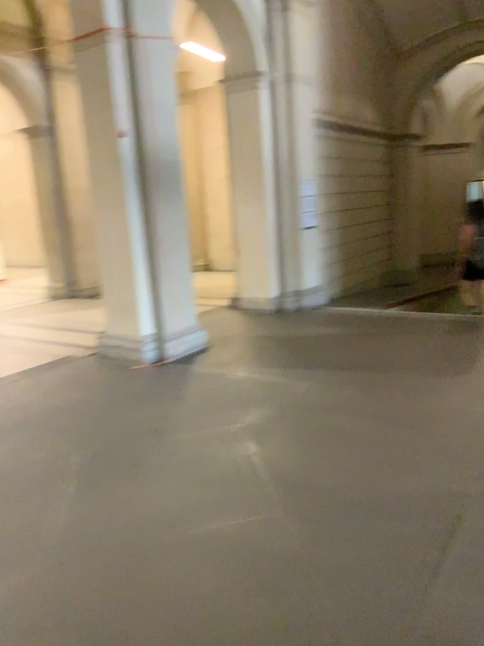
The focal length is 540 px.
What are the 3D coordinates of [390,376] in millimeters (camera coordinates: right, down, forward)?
(1302, 522, 4664)

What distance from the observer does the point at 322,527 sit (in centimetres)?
259

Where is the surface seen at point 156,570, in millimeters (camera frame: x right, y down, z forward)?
(-374, 1124, 2373)

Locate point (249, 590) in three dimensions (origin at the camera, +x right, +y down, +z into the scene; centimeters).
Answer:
(4, 113, 221)

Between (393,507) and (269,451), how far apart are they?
0.93 meters

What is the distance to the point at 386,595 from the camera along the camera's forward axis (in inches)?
83.7

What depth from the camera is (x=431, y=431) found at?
3551mm

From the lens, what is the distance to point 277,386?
461 centimetres

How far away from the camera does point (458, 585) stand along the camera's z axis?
2.15 meters

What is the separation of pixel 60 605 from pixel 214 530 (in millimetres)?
762

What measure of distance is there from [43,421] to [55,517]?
58.8 inches

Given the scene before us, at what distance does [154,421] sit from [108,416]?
1.36 feet

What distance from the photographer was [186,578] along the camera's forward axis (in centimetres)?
231

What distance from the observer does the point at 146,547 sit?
2537mm

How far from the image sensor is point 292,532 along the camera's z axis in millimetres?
2572

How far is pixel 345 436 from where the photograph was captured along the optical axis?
11.7 feet
